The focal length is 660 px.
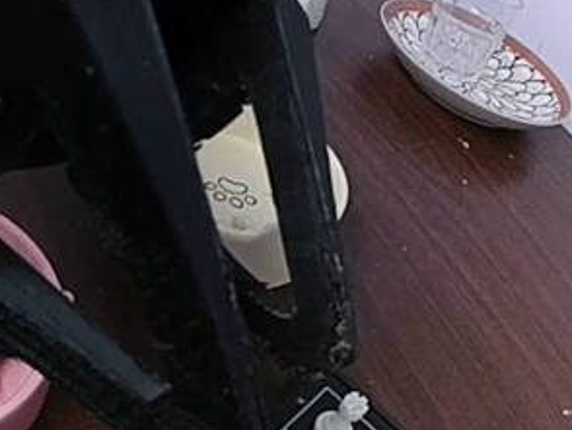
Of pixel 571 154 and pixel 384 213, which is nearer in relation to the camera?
pixel 384 213

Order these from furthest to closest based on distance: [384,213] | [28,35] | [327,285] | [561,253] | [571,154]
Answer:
[571,154] → [561,253] → [384,213] → [327,285] → [28,35]

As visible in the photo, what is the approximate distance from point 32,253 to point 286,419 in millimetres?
132

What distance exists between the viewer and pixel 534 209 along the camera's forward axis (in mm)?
507

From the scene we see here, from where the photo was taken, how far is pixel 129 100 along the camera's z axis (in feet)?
0.253

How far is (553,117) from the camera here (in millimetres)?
570

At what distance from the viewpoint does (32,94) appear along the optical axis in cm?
8.4

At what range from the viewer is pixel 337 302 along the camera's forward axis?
128 mm

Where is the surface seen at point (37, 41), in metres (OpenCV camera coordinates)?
(-0.030, -0.021, 0.074)

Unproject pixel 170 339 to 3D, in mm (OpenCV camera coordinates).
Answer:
(-15, 17, 86)

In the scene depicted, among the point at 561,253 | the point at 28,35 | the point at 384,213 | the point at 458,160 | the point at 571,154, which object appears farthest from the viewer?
the point at 571,154

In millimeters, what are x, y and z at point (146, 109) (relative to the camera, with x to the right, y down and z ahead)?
(-17, -13, 80)

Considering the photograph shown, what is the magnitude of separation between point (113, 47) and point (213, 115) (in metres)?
0.060

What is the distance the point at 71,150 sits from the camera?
79 mm

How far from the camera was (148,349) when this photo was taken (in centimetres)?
30.1

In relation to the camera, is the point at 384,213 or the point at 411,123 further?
the point at 411,123

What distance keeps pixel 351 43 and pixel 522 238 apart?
0.828ft

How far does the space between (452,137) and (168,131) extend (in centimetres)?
49.1

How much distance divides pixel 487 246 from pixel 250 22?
0.361 m

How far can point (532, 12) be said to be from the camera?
0.684 metres

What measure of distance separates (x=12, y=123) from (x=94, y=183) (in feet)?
0.063

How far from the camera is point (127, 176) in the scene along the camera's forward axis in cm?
7.9

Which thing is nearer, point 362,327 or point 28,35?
point 28,35
